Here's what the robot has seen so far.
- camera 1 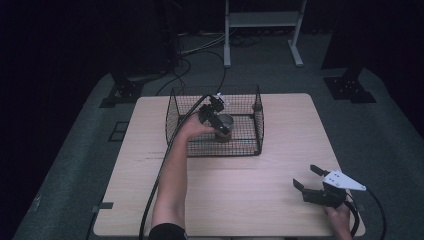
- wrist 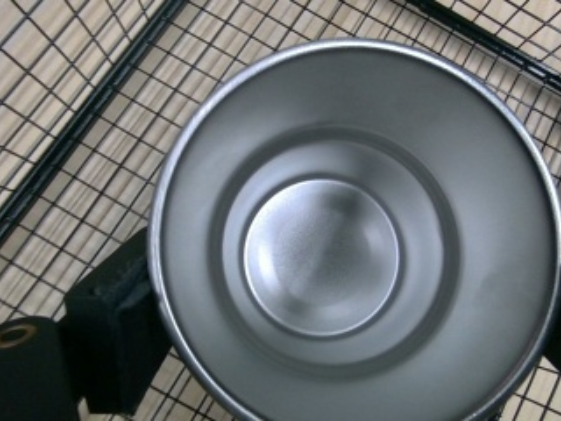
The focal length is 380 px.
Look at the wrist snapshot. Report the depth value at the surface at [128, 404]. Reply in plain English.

The camera is 2.6 inches from the surface at [128, 404].

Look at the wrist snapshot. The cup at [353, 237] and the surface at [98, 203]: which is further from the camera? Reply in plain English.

the surface at [98, 203]

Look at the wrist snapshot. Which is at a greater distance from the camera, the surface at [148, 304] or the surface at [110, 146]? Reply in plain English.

The farther one is the surface at [110, 146].

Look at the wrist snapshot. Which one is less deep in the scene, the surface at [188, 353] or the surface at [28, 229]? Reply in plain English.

It's the surface at [188, 353].

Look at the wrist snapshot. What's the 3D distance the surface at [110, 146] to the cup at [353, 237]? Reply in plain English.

I'd say 4.8 inches.

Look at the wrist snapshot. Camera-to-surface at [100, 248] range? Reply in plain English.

6.2 inches.

